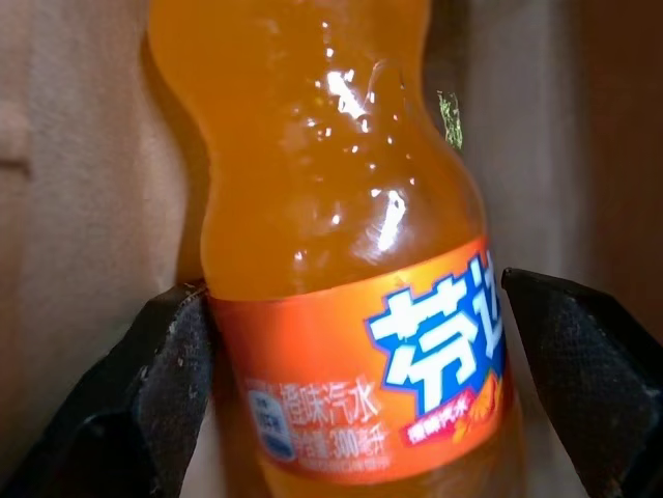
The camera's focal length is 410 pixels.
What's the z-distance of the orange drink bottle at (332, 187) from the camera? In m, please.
around 0.074 m
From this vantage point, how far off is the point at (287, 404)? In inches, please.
around 2.9 in
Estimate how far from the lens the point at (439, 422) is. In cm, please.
around 7.2 cm
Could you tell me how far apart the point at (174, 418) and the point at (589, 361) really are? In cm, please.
around 7.3 cm
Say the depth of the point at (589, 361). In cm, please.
around 7.0 cm
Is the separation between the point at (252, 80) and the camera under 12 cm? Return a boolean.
true
